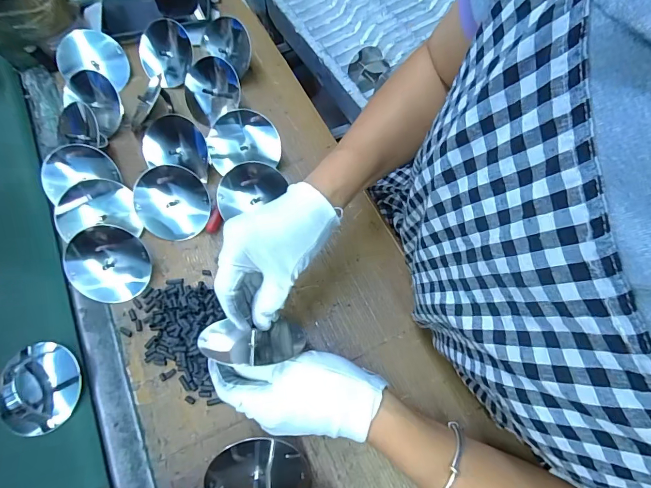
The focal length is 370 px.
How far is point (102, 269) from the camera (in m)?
0.40
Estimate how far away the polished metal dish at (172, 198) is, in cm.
41.9
